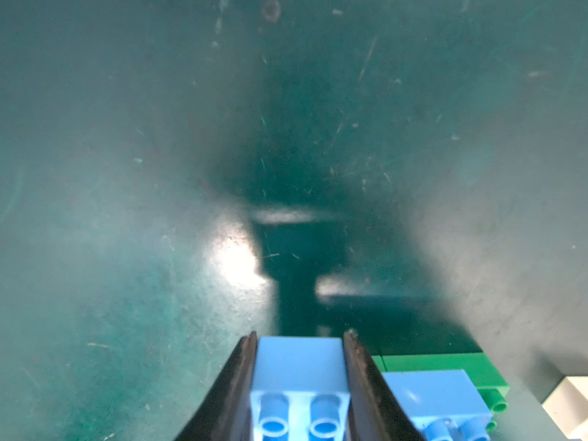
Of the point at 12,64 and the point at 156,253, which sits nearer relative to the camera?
the point at 12,64

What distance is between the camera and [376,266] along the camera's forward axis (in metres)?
0.115

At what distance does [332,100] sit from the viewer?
0.083 m

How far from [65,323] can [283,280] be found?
107 mm

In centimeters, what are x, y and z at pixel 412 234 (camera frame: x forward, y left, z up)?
(10.8, -5.3, -0.6)

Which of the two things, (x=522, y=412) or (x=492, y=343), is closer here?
(x=492, y=343)

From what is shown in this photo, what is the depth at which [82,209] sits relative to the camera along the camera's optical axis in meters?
0.097

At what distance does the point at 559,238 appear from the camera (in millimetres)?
112

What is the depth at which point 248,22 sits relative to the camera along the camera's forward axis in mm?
73

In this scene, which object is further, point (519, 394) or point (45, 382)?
point (519, 394)

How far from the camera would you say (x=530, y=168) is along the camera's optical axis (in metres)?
0.096

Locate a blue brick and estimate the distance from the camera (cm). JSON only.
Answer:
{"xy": [300, 366], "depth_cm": 8.4}

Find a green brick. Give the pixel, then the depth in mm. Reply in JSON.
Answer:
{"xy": [445, 363], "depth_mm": 137}

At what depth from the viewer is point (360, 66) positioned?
0.079 m

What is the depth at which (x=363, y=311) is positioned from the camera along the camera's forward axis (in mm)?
127

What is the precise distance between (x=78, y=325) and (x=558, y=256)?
237mm

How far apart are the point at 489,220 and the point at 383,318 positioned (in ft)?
0.219

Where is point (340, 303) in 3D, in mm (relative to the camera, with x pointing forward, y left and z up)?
(124, -24, -39)

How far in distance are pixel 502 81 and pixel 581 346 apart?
175mm
